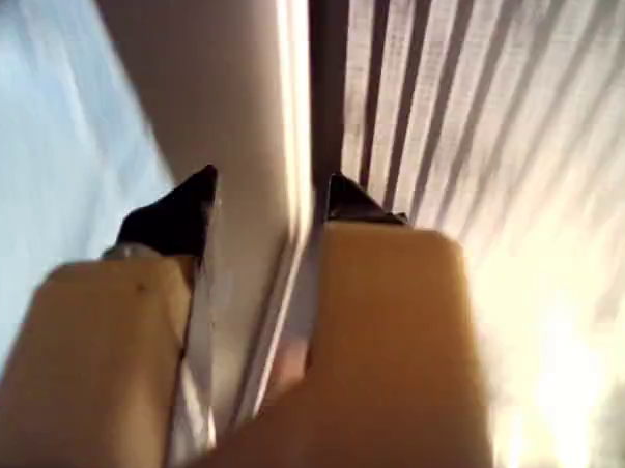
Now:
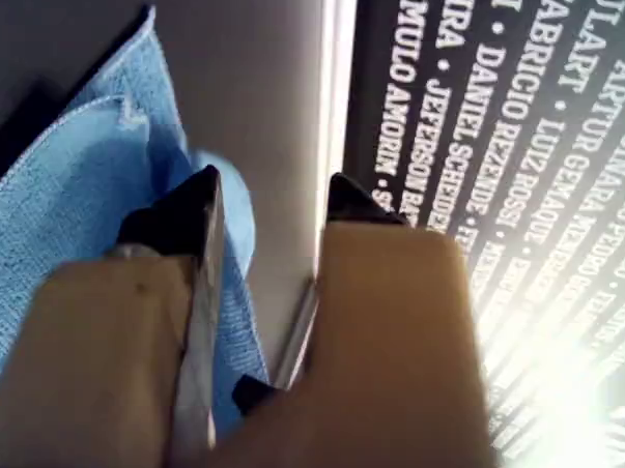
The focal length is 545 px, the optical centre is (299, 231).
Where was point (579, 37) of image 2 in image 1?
out of view
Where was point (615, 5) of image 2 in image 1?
out of view
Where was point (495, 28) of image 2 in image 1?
out of view
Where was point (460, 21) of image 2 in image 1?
out of view
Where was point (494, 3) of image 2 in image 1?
out of view
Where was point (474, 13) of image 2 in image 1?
out of view
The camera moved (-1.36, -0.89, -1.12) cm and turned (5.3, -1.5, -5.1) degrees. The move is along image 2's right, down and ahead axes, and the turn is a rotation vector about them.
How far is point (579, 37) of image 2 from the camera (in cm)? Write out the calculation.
Same point in image 1: out of view, so can't triangulate
Depth by eye ≈ 51.9 cm
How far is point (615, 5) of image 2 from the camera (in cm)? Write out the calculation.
Same point in image 1: out of view, so can't triangulate
Depth by eye ≈ 48.8 cm
